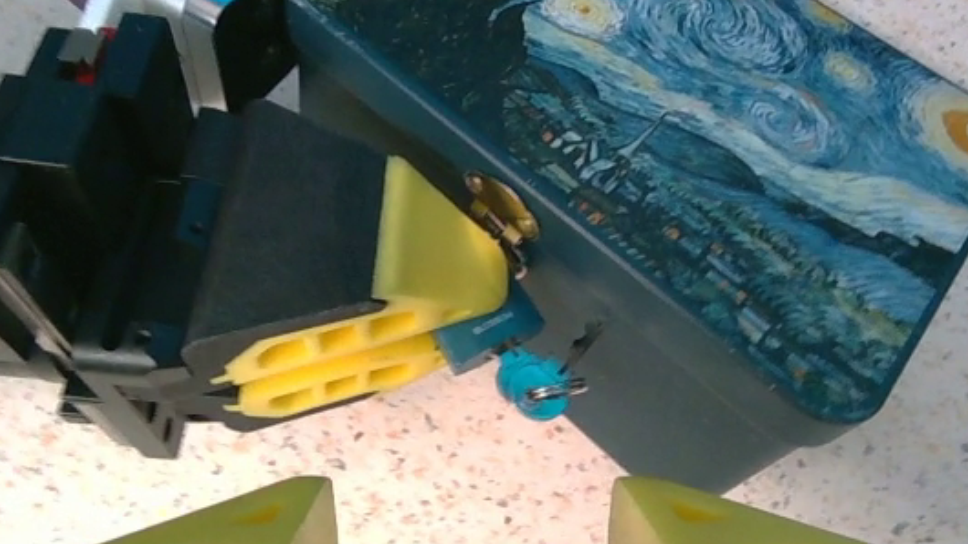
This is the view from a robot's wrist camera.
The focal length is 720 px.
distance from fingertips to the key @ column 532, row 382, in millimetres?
The key @ column 532, row 382 lies roughly 72 millimeters from the fingertips.
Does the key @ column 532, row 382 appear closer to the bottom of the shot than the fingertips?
No.
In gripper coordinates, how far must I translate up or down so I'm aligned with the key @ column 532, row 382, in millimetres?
For the arm to point straight at the key @ column 532, row 382, its up/down shift in the gripper's frame is 28 millimeters down.
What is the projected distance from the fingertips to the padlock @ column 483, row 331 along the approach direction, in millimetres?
Along where the gripper points, the separation between its tips and the padlock @ column 483, row 331 is 71 millimeters.
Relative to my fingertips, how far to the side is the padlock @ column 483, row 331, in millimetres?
The arm's lateral step to align the jaws with the padlock @ column 483, row 331 is 3 millimeters to the right.
